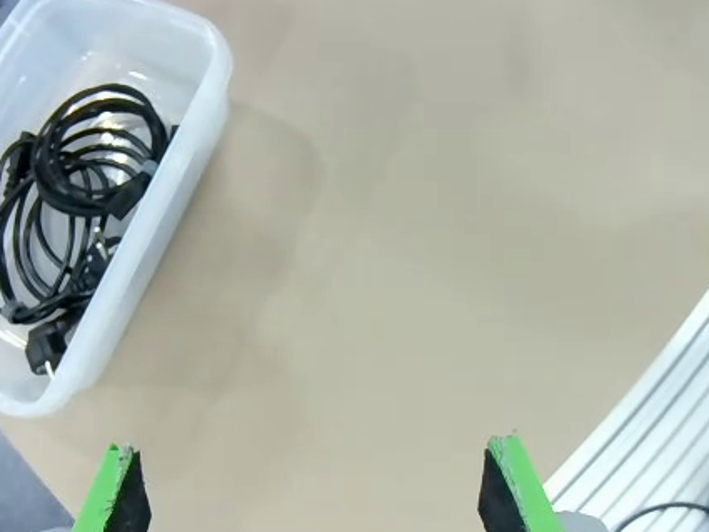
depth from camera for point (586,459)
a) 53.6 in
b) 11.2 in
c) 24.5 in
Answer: c)
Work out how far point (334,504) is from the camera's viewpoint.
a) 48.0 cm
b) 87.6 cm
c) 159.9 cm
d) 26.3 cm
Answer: a)
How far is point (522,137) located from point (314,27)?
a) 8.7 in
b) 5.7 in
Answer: a)
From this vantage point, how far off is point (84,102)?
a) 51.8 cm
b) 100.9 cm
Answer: a)
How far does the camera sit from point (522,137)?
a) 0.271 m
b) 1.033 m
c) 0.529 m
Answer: c)
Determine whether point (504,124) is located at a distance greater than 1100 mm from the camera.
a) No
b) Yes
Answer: a)
